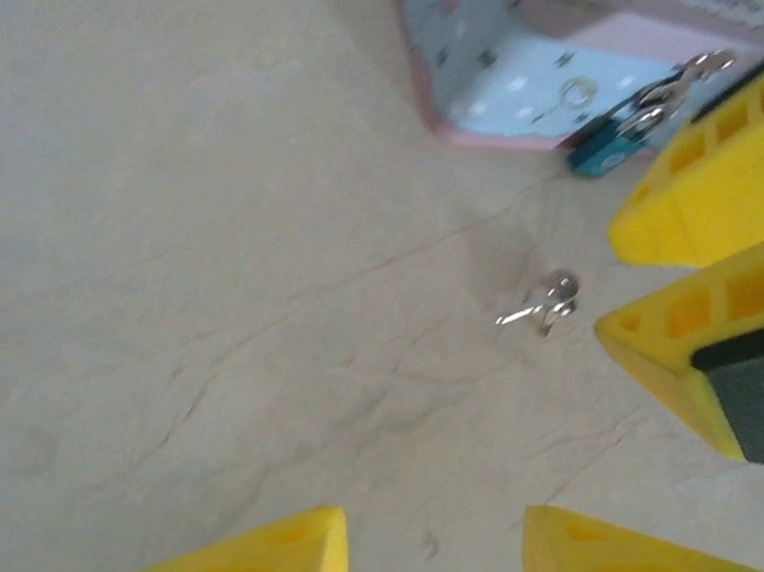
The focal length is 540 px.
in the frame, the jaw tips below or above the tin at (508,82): below
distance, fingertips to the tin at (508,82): 0.150 metres
